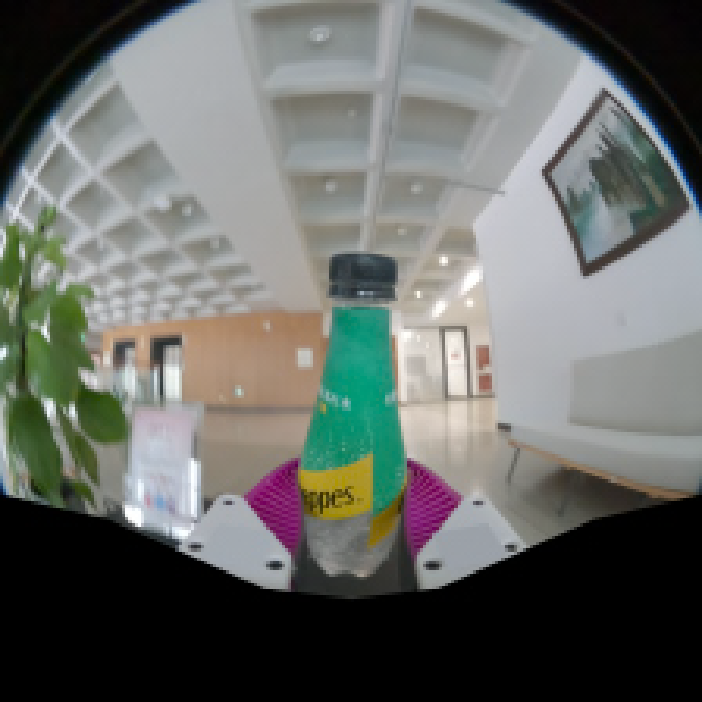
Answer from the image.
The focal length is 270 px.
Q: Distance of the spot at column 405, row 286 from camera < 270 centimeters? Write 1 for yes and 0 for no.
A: 0
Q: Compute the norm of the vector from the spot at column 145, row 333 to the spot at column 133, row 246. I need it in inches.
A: That's roughly 196.1 inches.
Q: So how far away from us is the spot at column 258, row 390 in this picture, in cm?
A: Depth: 736.5 centimeters.
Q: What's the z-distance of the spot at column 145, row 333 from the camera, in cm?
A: Close to 717.5 centimeters.
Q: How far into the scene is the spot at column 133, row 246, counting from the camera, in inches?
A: That's 133.1 inches.
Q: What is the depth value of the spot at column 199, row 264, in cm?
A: The spot at column 199, row 264 sits about 438.2 centimeters away.
